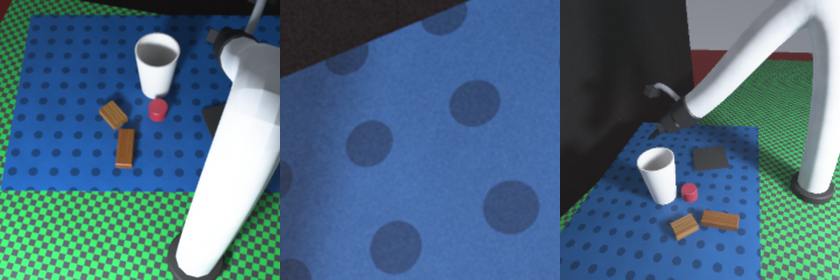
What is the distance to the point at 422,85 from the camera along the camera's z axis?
21.4cm

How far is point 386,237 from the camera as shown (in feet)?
0.643

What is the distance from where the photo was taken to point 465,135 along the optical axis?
20.2cm

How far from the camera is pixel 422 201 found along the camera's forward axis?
0.647 ft
